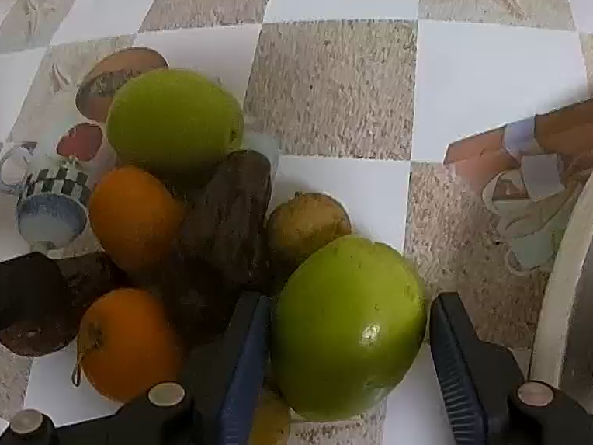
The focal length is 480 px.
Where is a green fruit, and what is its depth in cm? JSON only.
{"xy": [348, 314], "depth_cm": 10.4}
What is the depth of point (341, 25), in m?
0.184
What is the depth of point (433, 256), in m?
0.144
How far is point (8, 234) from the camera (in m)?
0.168
